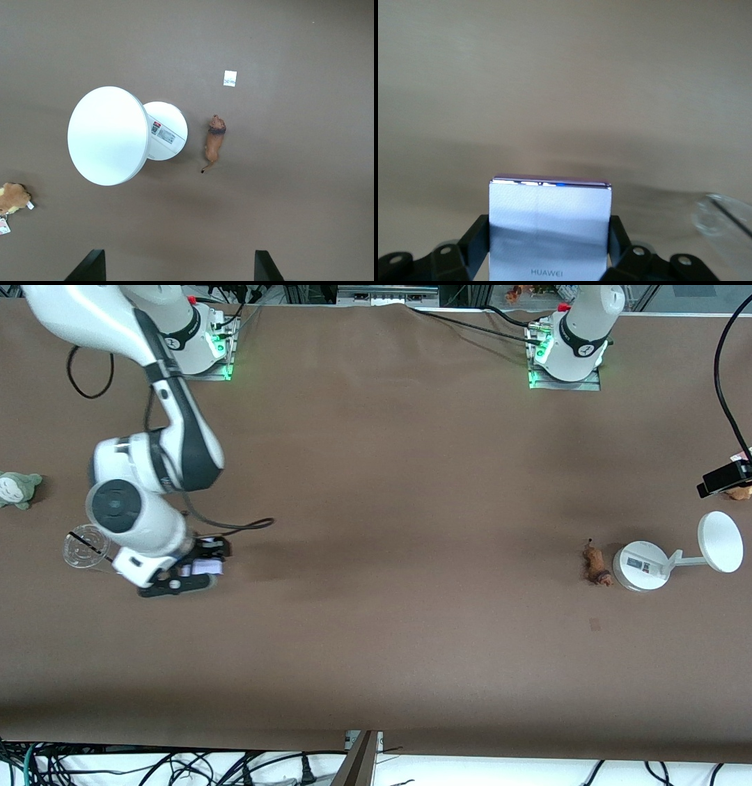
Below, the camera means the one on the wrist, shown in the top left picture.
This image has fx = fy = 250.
How wide is the stand at pixel <110, 135> from the gripper's point of view, in centimeters?
Roughly 10.1 cm.
how far is it the lion at pixel <214, 142> to the stand at pixel <110, 135>
Report lengths in centimeters.
Around 23.7 cm, point to point.
closer one? the lion at pixel <214, 142> / the stand at pixel <110, 135>
The stand is in front.
